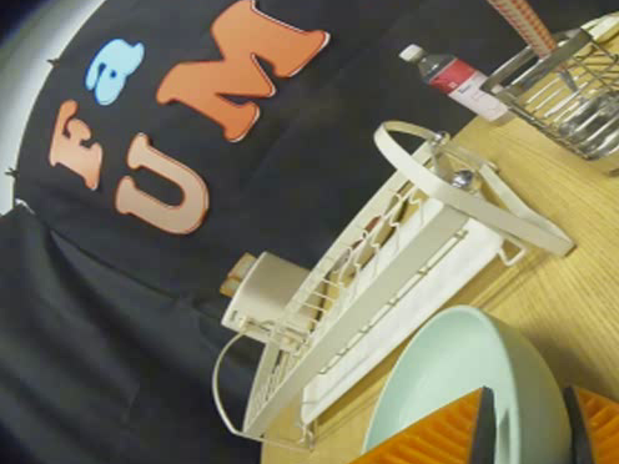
Straight-line distance, the cream-coloured cup at (268, 288) to the spot at pixel (340, 8), in mm? No need to be exact. Say it as you would aloud.
Five hundred ninety-four millimetres
Could you estimate how far the red label at (454, 76) is from the camera, in mm? No need to be exact. Say it as you would aloud.
Five hundred four millimetres
The cream-coloured cup at (268, 288) is how far from the camera, in mm? No need to be exact. Say it as you would aloud.
Seven hundred thirty-eight millimetres
How far is the spot at pixel (340, 8) from where the picture was taken, in mm? No need to be exact. Say it as you would aloud.
Six hundred seventy-three millimetres
